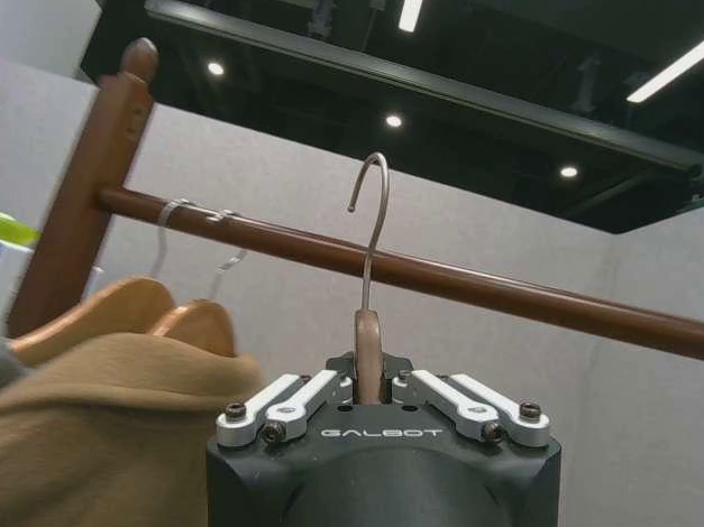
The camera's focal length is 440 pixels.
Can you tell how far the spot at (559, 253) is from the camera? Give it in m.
about 1.88 m
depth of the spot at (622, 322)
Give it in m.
about 0.32 m
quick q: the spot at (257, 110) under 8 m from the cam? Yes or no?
yes
